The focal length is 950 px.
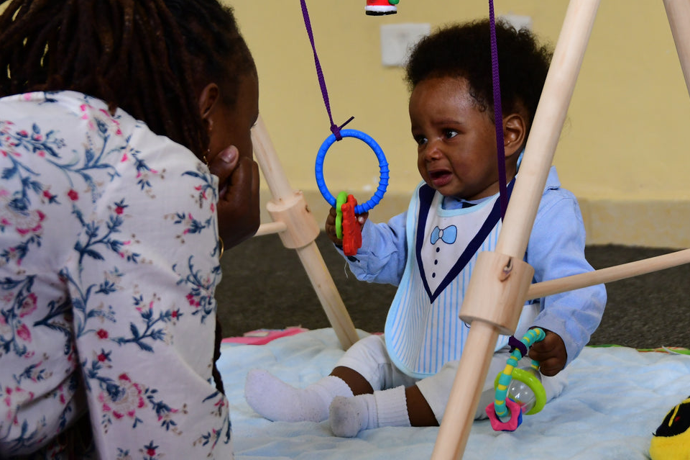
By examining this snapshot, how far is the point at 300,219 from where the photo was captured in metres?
1.26

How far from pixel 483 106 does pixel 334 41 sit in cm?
128

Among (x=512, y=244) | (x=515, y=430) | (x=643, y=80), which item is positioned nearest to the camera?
(x=512, y=244)

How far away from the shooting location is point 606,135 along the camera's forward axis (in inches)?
79.9

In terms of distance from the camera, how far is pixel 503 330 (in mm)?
720

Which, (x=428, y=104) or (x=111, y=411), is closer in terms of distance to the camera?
(x=111, y=411)

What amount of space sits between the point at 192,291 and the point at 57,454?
0.17m

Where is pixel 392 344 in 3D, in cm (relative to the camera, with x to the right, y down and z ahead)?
(6, 14, 115)

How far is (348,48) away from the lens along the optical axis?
231 centimetres

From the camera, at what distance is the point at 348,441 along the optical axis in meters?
0.99

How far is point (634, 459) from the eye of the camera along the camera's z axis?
83cm

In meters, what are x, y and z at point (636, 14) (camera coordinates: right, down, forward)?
(0.60, -0.45, 1.94)

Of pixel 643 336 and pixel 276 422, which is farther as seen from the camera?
pixel 643 336

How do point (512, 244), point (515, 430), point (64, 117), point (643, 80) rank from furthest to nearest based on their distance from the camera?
point (643, 80)
point (515, 430)
point (512, 244)
point (64, 117)

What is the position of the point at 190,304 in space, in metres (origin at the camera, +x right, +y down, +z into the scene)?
(-0.10, 0.05, 0.62)

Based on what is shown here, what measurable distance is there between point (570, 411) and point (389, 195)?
128 cm

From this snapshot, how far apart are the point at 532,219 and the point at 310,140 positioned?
1735 millimetres

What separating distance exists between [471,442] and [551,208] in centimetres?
29

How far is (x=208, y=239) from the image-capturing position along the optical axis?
25.0 inches

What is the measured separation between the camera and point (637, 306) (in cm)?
165

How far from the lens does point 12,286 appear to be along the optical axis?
58cm

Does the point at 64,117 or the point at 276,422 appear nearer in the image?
the point at 64,117

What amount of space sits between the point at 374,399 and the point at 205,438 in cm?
41
